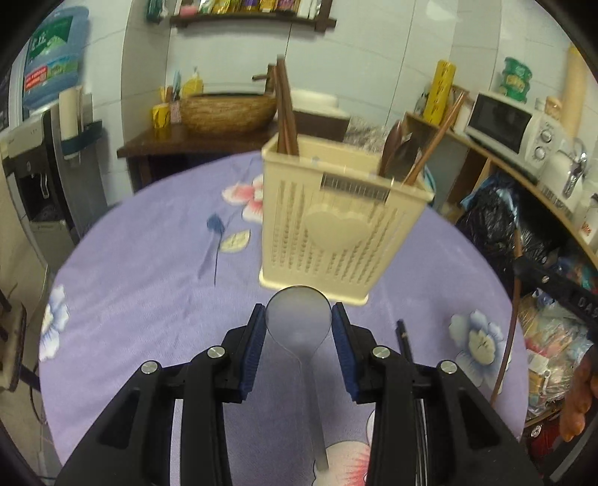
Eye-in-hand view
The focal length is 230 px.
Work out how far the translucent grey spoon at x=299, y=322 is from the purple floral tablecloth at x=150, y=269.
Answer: 22.1cm.
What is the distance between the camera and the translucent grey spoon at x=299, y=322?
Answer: 12.5cm.
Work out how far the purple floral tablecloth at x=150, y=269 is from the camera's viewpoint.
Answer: 24.2cm.
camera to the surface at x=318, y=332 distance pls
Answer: 12.2cm.
